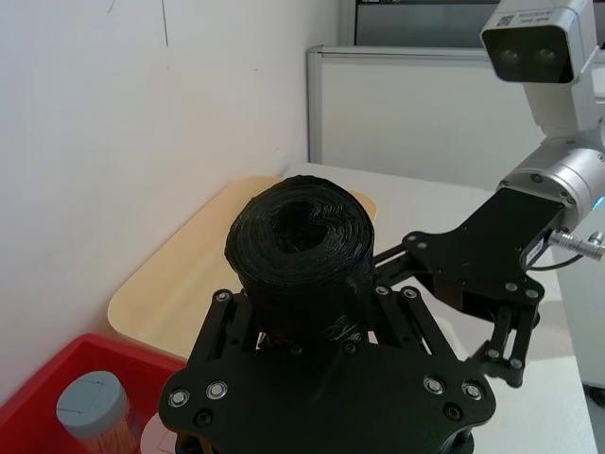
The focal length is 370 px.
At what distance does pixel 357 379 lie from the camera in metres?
0.107

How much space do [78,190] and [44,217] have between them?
0.138 feet

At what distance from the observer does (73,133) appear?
348 millimetres

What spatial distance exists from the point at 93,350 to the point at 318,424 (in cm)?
36.9

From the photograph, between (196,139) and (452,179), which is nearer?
(196,139)

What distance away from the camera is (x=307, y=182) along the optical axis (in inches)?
5.00

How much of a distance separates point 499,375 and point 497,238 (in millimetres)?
83

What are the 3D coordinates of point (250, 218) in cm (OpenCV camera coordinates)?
(-1.7, -0.3, 12.0)

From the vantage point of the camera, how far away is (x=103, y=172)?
1.281 feet

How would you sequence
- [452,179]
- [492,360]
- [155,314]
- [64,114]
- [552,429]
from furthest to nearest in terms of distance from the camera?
[452,179] > [155,314] > [552,429] > [64,114] > [492,360]

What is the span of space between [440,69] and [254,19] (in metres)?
0.417

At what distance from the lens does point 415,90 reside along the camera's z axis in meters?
0.821

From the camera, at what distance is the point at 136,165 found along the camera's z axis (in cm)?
43.3

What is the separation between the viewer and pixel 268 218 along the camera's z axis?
119mm

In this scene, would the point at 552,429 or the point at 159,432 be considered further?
the point at 552,429

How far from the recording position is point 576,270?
0.903 metres

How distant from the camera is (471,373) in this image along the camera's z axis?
10.7 cm

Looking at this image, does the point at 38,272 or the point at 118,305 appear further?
the point at 118,305

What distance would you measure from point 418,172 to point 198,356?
872 millimetres

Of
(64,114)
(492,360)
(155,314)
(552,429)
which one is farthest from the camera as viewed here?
(155,314)

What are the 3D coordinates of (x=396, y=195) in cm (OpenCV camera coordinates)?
(20.7, -7.0, 81.0)

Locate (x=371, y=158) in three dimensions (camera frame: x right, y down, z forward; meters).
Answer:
(0.176, -0.172, 0.929)

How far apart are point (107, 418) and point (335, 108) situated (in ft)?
2.539
